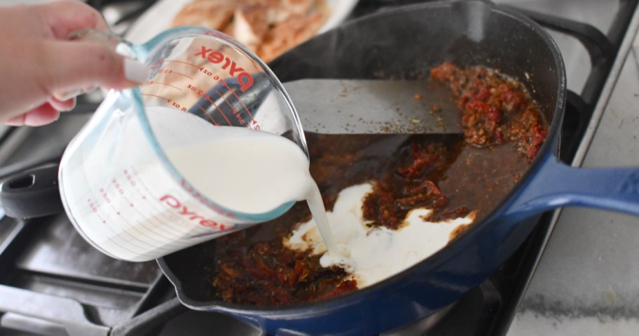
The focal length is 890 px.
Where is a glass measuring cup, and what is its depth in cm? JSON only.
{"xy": [159, 123], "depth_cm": 44.1}
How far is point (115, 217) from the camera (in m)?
0.443
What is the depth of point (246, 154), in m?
0.459
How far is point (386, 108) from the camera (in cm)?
59.1
